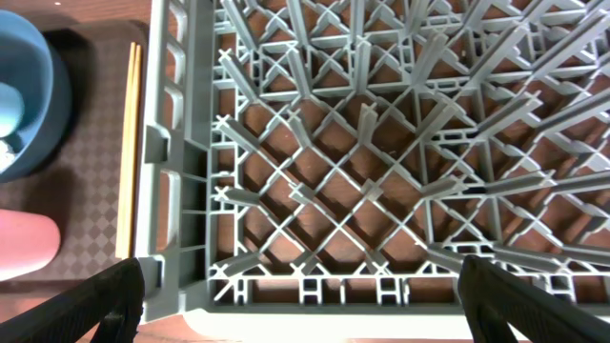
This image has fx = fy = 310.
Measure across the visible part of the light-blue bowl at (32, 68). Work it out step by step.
Physical size ≈ 14.6 cm
Opposite edges: (35, 28), (35, 167)
Size in pixels = 167 - 28 = 139 px
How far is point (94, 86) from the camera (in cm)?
35.6
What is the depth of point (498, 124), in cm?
24.4
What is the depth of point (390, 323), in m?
0.25
